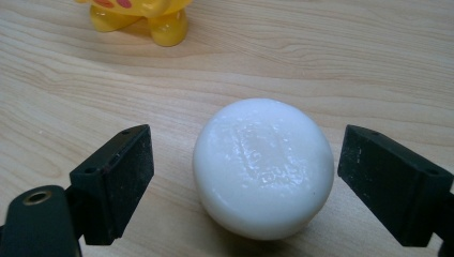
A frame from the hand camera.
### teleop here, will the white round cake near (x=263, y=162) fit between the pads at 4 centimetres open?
No.

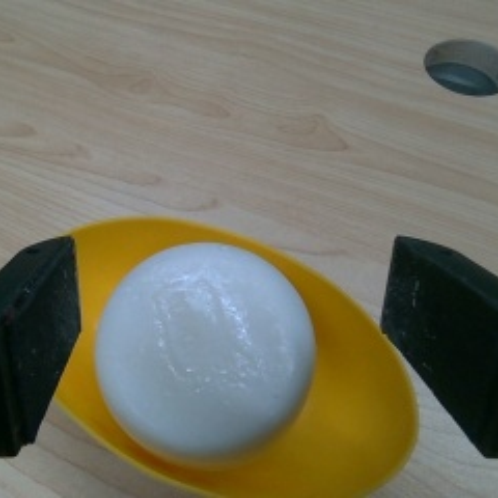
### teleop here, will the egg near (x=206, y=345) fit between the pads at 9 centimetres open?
Yes.

